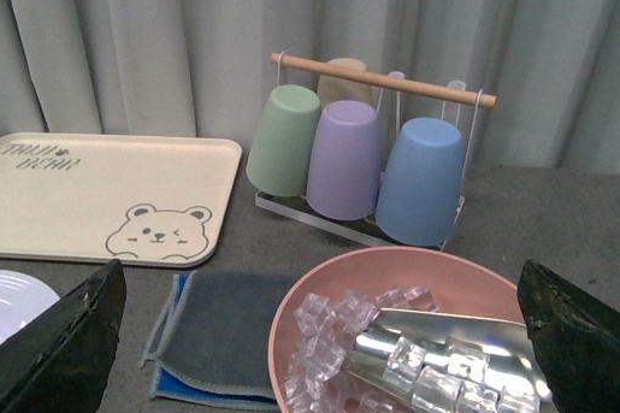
Report the horizontal and vertical correction that brings the gripper in line with the scoop located at 452,357. Answer in cm. Format: JSON Positive means right and down. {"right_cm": 10.8, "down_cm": 19.3}
From where this photo was taken, how far away is the pink bowl located at 302,322? Answer in cm. Format: JSON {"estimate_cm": 35.1}
vertical offset, wrist-cam image, gripper line to the pink bowl located at 302,322
Answer in cm. Format: JSON Count down as positive. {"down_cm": 20.6}
